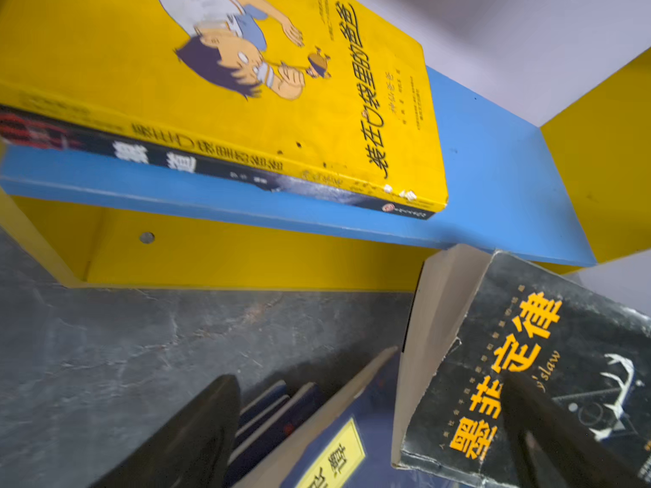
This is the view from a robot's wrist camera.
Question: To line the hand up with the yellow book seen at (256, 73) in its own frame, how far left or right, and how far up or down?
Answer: 5.3 cm to the left, then 8.8 cm up.

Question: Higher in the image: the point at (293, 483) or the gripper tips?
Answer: The gripper tips.

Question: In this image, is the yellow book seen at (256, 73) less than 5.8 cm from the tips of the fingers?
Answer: No.

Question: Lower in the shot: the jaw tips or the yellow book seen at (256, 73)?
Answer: The jaw tips.

